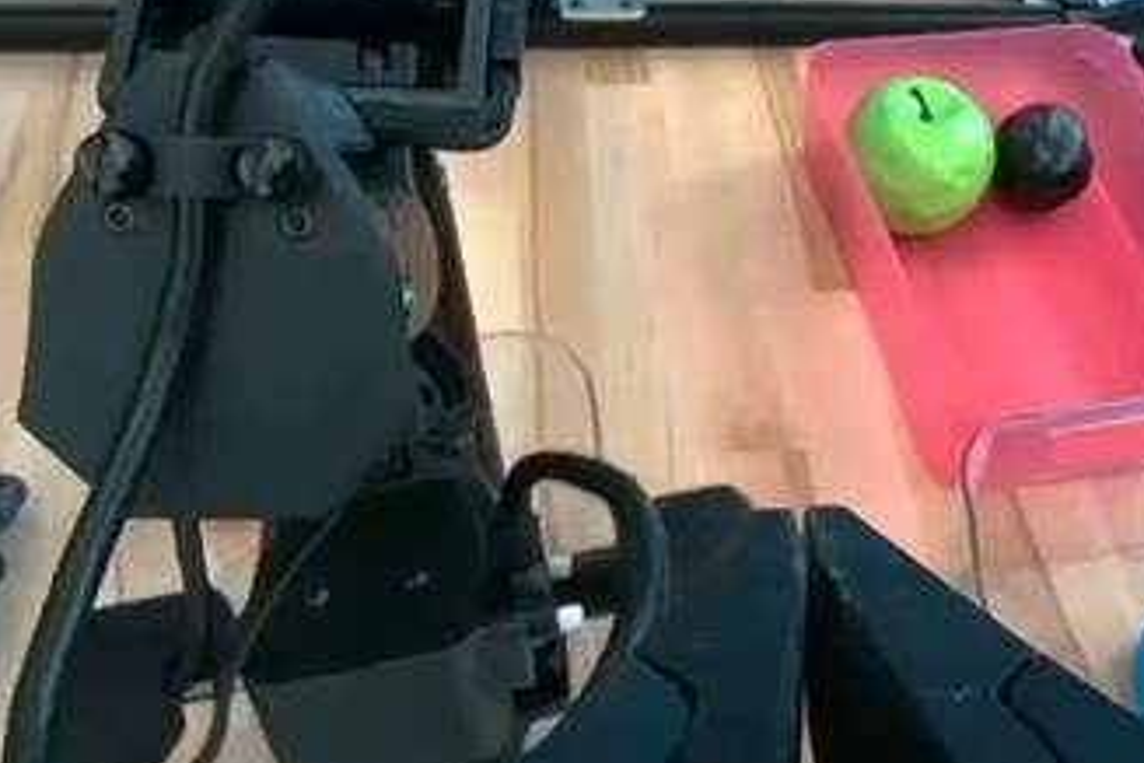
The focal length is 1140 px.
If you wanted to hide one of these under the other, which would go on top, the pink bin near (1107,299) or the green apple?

the pink bin

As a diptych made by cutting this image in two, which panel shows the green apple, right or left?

right

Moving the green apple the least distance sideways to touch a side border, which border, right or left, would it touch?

right

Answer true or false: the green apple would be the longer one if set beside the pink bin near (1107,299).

false

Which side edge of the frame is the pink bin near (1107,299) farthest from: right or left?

left

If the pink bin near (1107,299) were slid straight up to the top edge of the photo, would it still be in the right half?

yes

